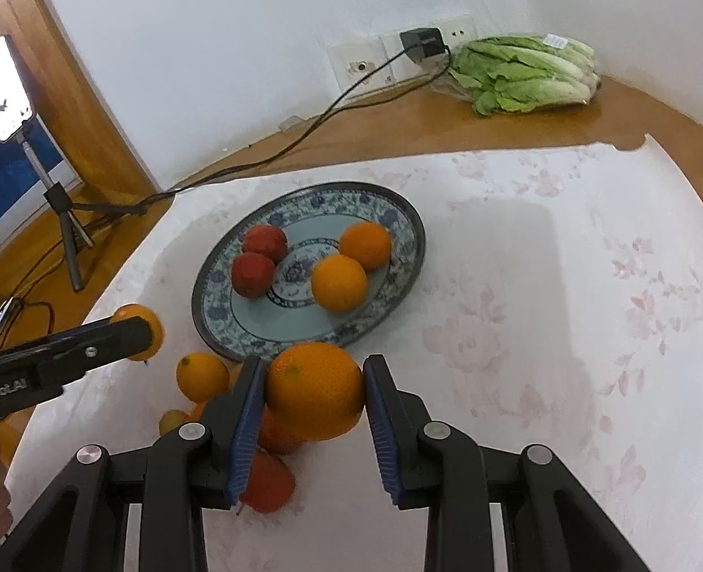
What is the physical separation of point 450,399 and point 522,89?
1.185 feet

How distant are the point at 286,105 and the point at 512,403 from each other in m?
0.488

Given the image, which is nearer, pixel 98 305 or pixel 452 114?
pixel 98 305

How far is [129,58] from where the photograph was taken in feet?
1.095

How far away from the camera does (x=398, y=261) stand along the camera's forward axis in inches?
8.99

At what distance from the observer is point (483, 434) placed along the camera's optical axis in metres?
0.150

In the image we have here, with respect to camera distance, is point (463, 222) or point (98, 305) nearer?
point (463, 222)

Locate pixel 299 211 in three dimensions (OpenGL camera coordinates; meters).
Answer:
(-0.044, 0.065, -0.296)

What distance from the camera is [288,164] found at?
0.401 m

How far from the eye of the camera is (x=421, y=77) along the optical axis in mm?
491

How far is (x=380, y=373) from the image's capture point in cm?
10.6

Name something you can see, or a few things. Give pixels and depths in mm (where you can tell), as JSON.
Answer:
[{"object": "floral cloth", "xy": [571, 320], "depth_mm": 171}, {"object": "blue-patterned plate", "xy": [407, 229], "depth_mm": 237}, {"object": "lit phone", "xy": [1, 90]}, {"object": "bagged lettuce", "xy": [525, 71], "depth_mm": 319}]

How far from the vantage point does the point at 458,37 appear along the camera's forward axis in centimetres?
45.5

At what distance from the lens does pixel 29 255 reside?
43.4 cm

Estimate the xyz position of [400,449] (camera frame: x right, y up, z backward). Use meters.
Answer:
(0.012, -0.038, -0.075)

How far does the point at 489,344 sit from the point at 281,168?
320mm

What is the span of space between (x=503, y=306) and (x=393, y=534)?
136 millimetres

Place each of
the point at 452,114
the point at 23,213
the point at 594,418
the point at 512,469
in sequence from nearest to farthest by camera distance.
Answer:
the point at 512,469, the point at 594,418, the point at 452,114, the point at 23,213
